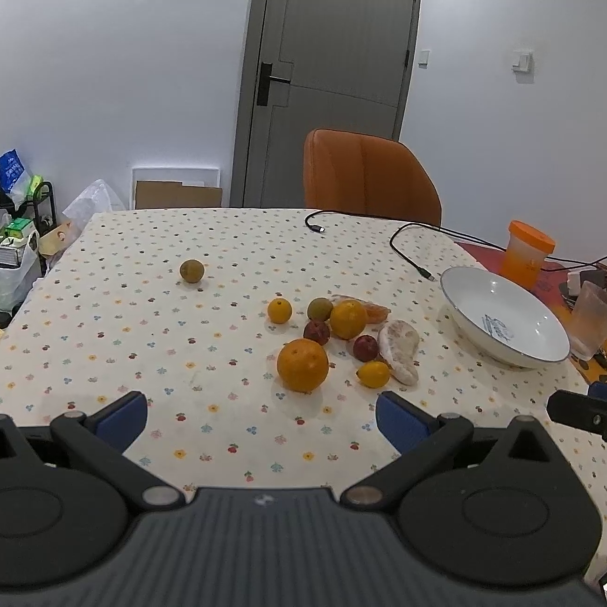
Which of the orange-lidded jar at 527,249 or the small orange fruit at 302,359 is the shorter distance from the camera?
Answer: small orange fruit
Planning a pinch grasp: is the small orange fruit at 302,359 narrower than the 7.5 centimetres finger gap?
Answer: yes
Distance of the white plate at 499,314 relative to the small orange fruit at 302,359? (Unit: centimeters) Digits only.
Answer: 33.8
